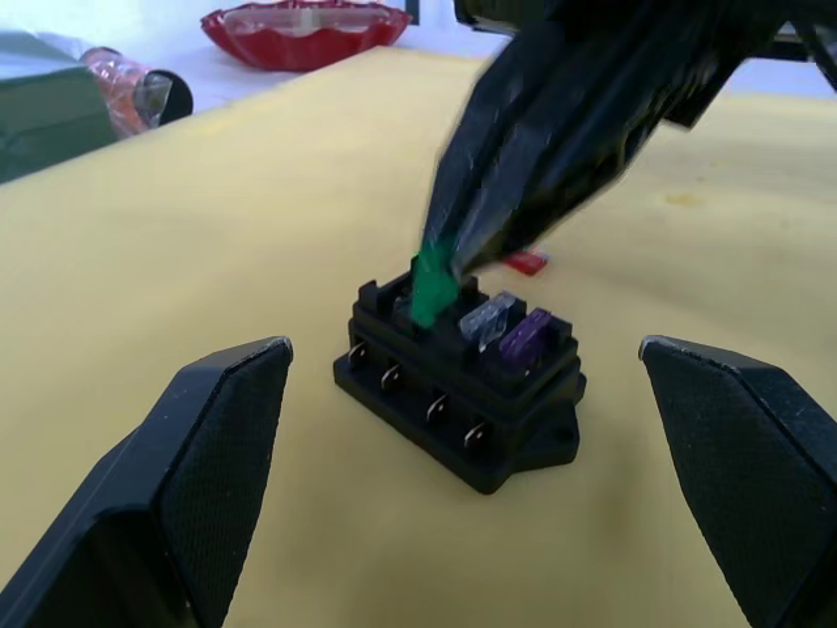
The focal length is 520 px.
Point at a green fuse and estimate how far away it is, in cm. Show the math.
Position in the image: (429, 285)
Endpoints: (411, 285), (459, 285)
Size in pixels = 459 − 411 = 48 px
True size ≈ 1.3 cm
Distance = focal length × true size / size in pixels = 520 × 1.3 / 48 = 14.1 cm
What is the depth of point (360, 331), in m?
0.162
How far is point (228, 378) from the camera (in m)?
0.076
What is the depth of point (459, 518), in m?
0.131
